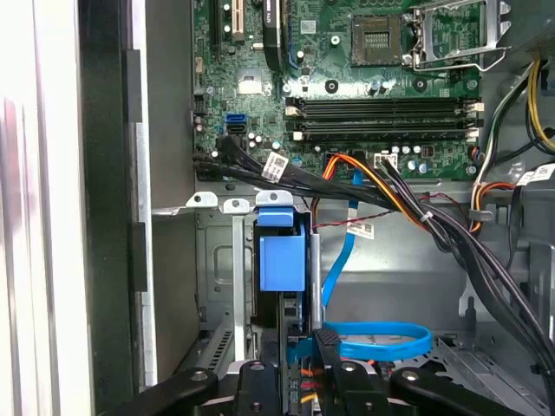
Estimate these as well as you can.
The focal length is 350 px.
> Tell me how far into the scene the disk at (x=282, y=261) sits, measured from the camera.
About 0.163 metres.
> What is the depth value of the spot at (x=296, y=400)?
About 0.162 metres.
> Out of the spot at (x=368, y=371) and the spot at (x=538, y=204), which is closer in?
The spot at (x=368, y=371).
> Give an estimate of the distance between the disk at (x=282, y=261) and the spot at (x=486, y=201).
About 0.199 metres.
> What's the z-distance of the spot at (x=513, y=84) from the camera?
About 0.294 metres.
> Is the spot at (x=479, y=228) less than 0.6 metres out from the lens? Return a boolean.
True
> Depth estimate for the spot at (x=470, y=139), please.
About 0.291 metres.
